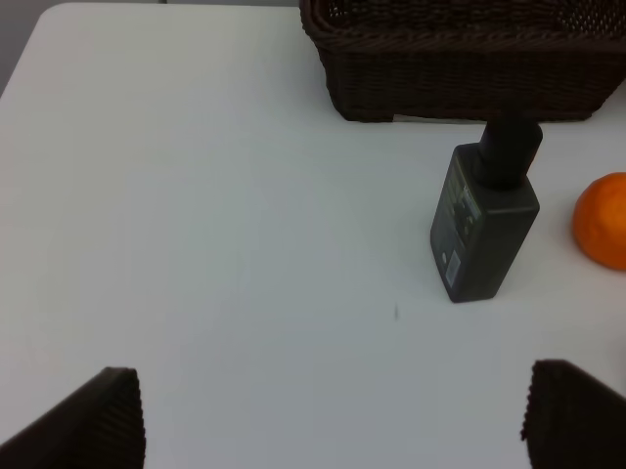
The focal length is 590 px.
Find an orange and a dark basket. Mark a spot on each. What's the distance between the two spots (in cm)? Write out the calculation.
Orange: pixel (604, 220), depth ≈ 43.4 cm
Dark basket: pixel (460, 60), depth ≈ 47.3 cm
Gap in the image plane ≈ 15.9 cm
Depth gap = 47.3 - 43.4 = 3.9 cm
Straight-line distance = √(gap in the image plane² + depth gap²) = √(15.9² + 3.9²) = 16.4 cm
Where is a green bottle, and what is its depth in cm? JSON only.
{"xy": [484, 222], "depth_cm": 35.9}
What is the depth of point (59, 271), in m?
0.45
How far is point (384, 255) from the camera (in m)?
0.46
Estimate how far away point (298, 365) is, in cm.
40.0
